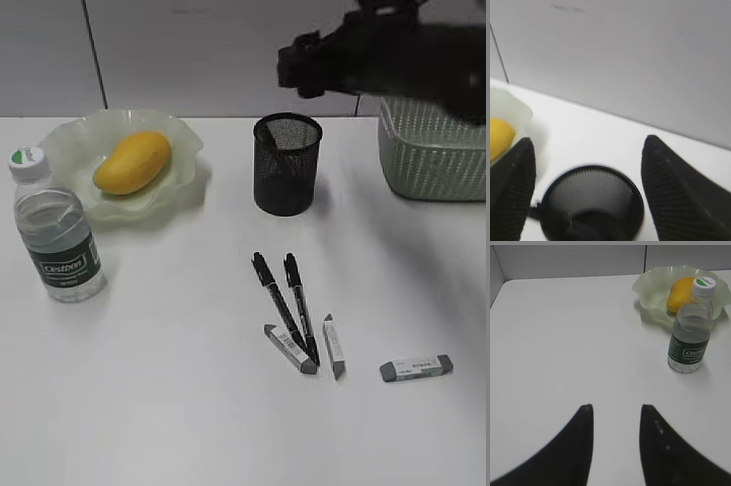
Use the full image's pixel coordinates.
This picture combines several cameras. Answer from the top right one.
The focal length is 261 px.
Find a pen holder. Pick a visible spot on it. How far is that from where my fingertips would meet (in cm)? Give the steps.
Where the fingertips would meet: pixel (589, 158), depth ≈ 12.1 cm
Pen holder: pixel (591, 201), depth ≈ 22.5 cm
Forward = object depth - fingertip depth = 22.5 - 12.1 = 10.4 cm
Right of the fingertips ≈ 0.0 cm
Down from the fingertips ≈ 5.9 cm
Straight-line distance = √(forward² + right² + down²) = √(10.4² + 0.0² + 5.9²) = 12.0 cm
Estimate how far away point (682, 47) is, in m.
0.29
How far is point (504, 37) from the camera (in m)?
0.40
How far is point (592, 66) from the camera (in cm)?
36.2
